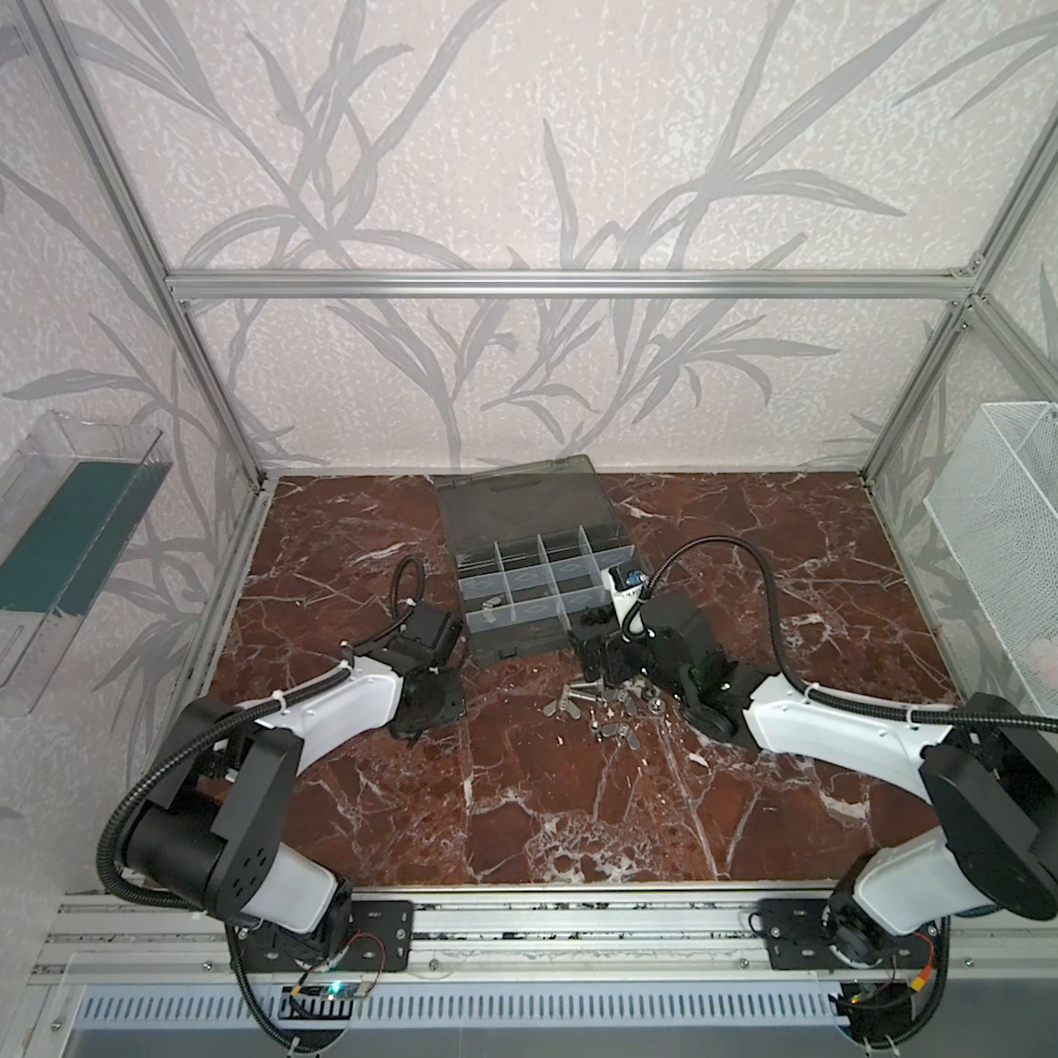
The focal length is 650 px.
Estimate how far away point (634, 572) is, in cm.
75.8
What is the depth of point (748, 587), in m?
1.077
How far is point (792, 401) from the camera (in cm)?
117.1
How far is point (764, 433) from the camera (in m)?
1.228
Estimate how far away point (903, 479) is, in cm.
120.5
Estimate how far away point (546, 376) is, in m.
1.130
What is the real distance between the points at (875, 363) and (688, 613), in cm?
71.5
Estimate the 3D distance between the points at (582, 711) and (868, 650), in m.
0.461
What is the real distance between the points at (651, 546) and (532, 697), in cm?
35.4
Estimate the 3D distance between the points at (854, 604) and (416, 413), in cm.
81.8
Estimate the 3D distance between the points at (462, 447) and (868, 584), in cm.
75.8
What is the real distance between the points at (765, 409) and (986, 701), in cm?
78.4
